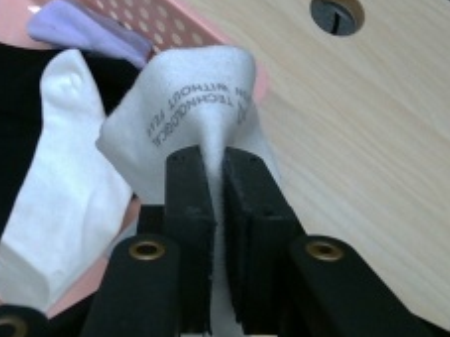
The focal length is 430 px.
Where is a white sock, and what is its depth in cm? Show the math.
Location: (74, 197)
Edge pixels: (28, 172), (127, 200)
Size in the image = sqrt((127 - 28)^2 + (200 - 172)^2) = 103 px
Actual size ≈ 7.1 cm
Distance = focal length * actual size / size in the image = 430 * 7.1 / 103 = 29.6 cm
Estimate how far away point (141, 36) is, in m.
0.321
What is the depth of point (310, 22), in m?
0.371
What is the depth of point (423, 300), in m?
0.311
